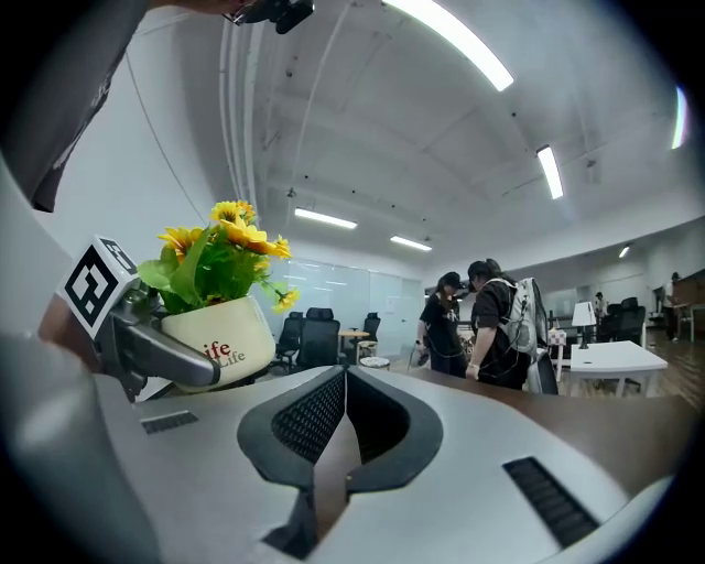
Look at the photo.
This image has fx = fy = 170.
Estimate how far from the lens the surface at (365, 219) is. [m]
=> 4.340 m
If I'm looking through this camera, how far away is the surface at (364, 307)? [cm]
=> 439.9 cm
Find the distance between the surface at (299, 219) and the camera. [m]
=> 4.116 m
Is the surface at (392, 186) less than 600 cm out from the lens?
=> yes
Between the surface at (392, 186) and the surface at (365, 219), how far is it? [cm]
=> 122.2 cm
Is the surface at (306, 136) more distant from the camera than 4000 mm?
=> no
